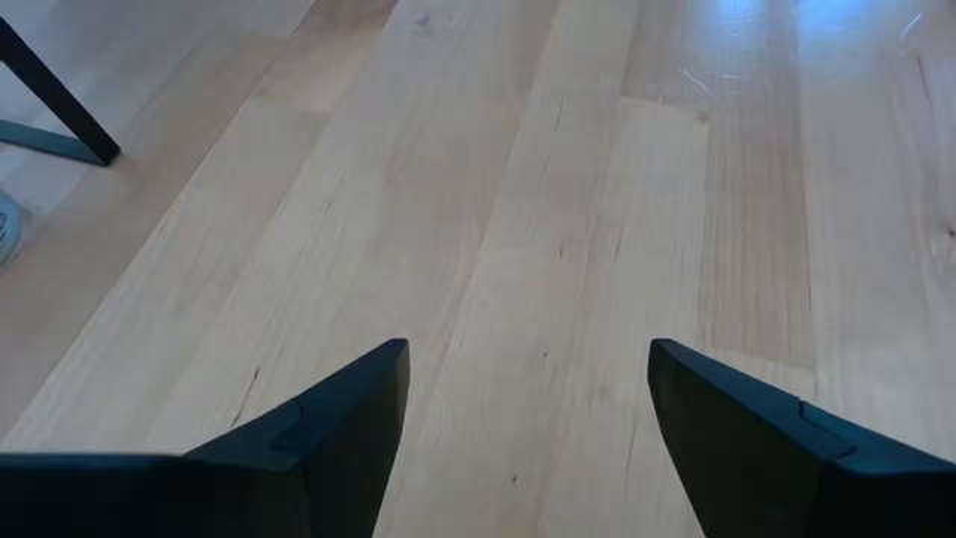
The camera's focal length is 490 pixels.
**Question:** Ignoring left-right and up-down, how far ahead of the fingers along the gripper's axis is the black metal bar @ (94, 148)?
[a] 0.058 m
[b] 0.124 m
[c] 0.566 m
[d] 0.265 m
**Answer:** [b]

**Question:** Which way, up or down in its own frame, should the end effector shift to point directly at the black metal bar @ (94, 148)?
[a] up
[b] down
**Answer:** [a]

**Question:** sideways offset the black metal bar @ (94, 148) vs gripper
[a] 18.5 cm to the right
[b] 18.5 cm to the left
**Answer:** [b]

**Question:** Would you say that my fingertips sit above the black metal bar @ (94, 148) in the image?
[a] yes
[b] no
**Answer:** [b]

